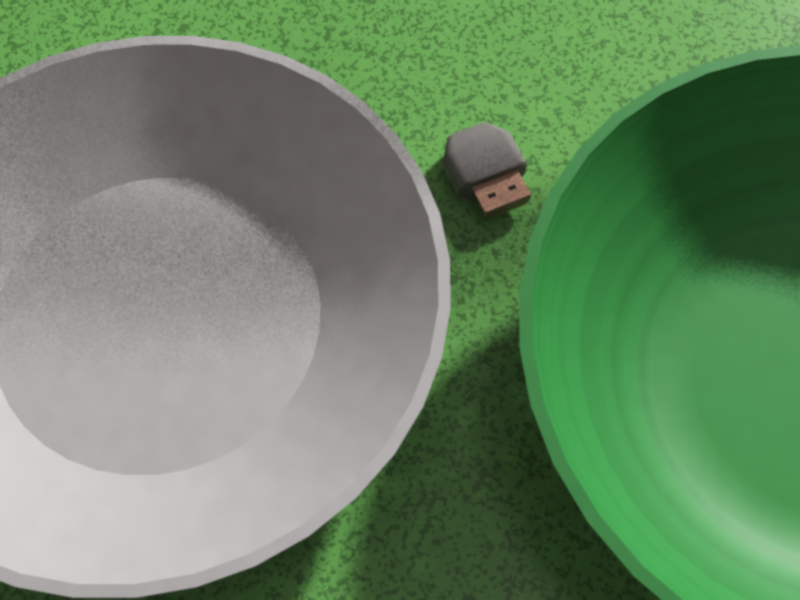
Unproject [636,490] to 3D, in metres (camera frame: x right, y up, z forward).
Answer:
(0.055, -0.045, 0.265)

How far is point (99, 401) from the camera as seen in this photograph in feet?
0.946

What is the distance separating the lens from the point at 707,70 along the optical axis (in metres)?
0.291

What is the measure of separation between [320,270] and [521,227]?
5.7cm

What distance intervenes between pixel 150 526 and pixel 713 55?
8.33 inches

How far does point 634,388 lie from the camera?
28.5 cm

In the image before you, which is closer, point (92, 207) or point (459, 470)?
point (459, 470)

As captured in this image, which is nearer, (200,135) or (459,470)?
(459,470)

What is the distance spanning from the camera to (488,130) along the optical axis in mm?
318

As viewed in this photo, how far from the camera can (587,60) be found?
33.8cm

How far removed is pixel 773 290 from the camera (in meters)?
0.300

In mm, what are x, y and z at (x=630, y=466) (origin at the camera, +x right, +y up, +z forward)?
(55, -40, 269)

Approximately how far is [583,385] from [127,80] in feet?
0.495

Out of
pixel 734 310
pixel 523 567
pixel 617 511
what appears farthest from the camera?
pixel 734 310

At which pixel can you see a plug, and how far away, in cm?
[487, 168], 31.1 cm

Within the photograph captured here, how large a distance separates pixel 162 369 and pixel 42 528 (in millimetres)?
51

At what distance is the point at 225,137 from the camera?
1.036ft

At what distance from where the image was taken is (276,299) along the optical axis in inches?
11.82
